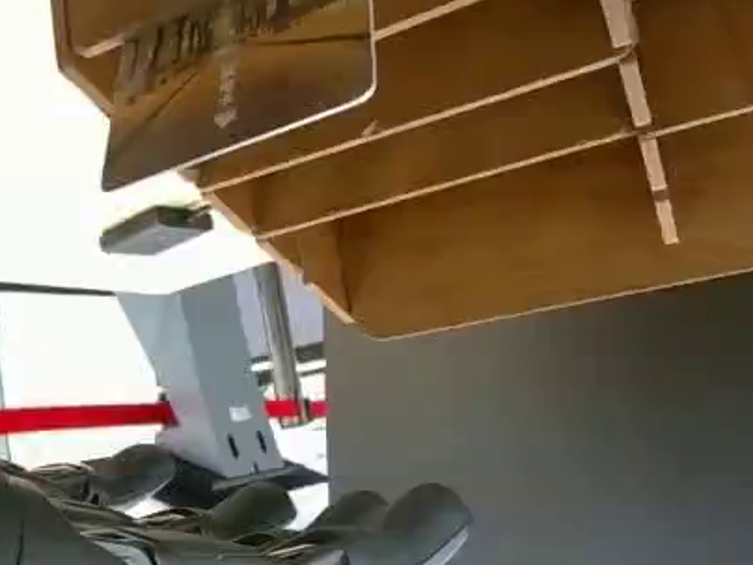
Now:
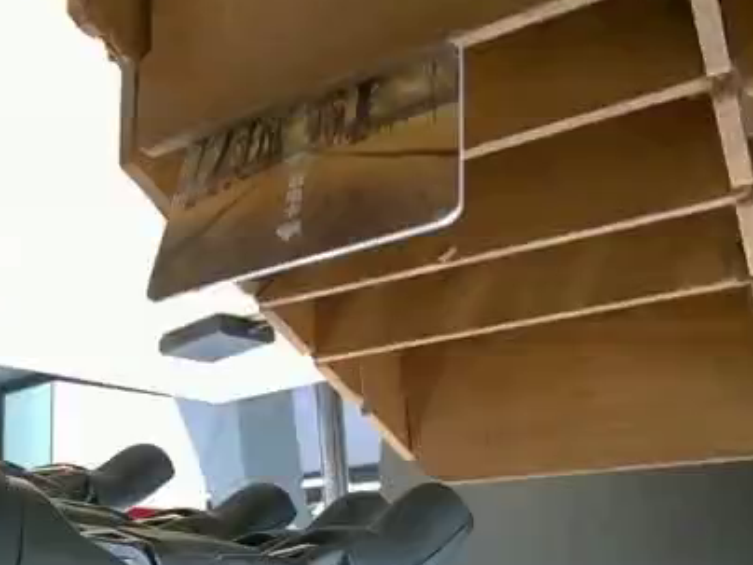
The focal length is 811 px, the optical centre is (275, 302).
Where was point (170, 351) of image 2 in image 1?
[111, 248]
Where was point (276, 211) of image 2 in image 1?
[212, 101]
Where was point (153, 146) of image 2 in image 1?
[89, 47]
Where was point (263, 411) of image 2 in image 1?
[207, 300]
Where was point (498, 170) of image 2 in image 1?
[406, 48]
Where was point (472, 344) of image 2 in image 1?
[399, 211]
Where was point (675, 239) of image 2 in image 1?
[571, 99]
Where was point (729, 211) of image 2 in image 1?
[613, 70]
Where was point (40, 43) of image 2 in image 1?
out of view
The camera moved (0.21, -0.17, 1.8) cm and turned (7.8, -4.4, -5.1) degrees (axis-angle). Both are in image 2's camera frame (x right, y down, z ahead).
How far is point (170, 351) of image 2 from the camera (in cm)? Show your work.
Same point in image 1: (111, 248)
Lens distortion: small
Without the rotation = (111, 248) rotated by (-7.8, 4.4, 5.1) degrees = (176, 347)
Parallax in x = 176 - 170 = 6 px, too small to triangulate
Depth by eye ≈ 57.5 cm
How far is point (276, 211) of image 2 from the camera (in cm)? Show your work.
Same point in image 1: (212, 101)
Lens distortion: small
Without the rotation = (212, 101) rotated by (-7.8, 4.4, 5.1) degrees = (288, 213)
Parallax in x = 288 - 276 = 12 px
Pixels from centre = 288 - 275 = 13 px
Depth = (focal length * move right - pixels from centre * move ahead) / parallax = (811 * 0.21 - 13 * 1.8) / 12 = (170.31 - 23.4) / 12 = 146.91 / 12 = 12.2 cm
